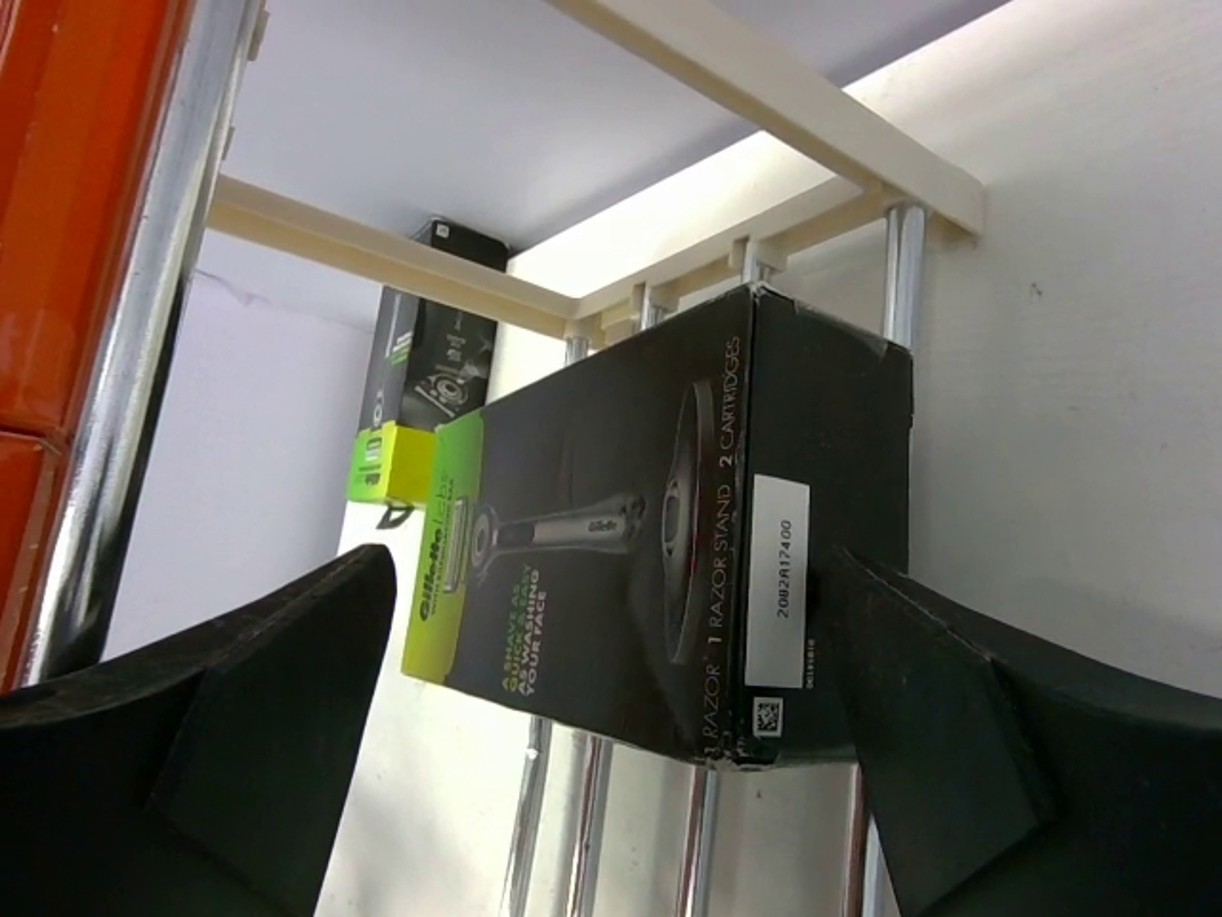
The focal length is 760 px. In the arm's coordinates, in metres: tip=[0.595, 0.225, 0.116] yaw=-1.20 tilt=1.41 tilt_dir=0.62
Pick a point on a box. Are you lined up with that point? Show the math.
Box: pixel (638, 514)
Where the gripper would land, going straight down: (671, 565)
Offset right in the image ≈ -0.011 m
Offset up in the image ≈ 0.014 m
Image right, in the arm's axes = (cos(yaw), sin(yaw)) = (cos(-1.20), sin(-1.20)) = (0.362, -0.932)
Image up, in the arm's axes = (-sin(yaw), cos(yaw)) = (0.932, 0.362)
Move = offset right * image right + offset up * image up = -0.011 * (0.362, -0.932) + 0.014 * (0.932, 0.362) = (0.009, 0.015) m
Goal = tip + move = (0.595, 0.225) + (0.009, 0.015) = (0.604, 0.240) m
Distance to move = sqrt(0.009^2 + 0.015^2) = 0.017 m
Lined up (within 0.02 m)? 0.017 < 0.02, so yes
